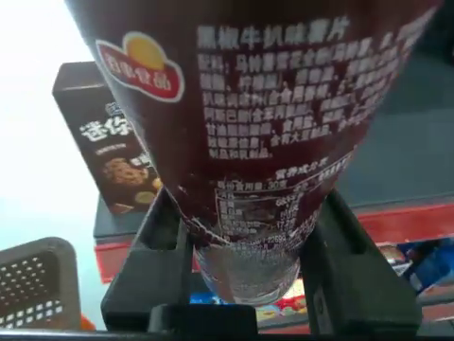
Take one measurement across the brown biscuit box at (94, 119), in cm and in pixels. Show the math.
Real size ≈ 14.4 cm
Edge pixels: (66, 64), (142, 211)
Apparent size = √((142 - 66)² + (211 - 64)²) = 165 px
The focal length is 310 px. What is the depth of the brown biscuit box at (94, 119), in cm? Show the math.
Depth = focal length × real size / apparent size = 310 × 14.4 / 165 = 27.1 cm
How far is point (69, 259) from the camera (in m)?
0.341
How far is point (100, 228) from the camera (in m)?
0.291
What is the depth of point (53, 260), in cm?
34.3
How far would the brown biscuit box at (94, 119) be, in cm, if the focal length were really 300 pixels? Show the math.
Depth = focal length × real size / apparent size = 300 × 14.4 / 165 = 26.2 cm
